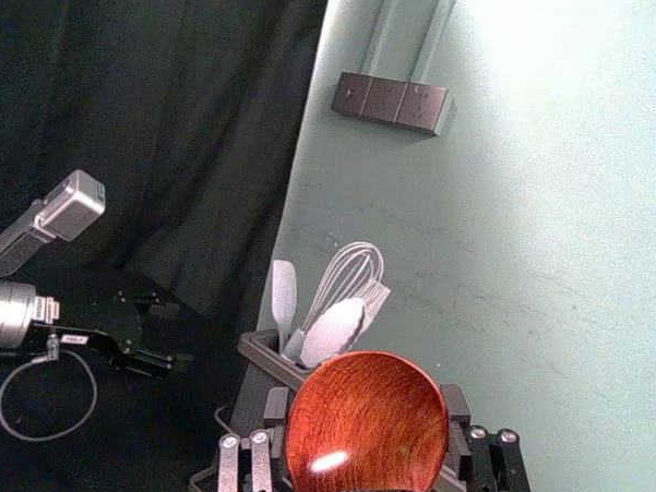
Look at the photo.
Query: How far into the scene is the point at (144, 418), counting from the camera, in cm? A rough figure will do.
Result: ~48 centimeters
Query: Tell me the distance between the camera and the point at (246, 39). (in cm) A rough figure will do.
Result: ~87 centimeters
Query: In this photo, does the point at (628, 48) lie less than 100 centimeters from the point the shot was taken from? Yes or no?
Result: Yes
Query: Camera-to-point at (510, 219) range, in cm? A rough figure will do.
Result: ~78 centimeters
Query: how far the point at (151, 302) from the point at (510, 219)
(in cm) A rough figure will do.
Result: ~62 centimeters
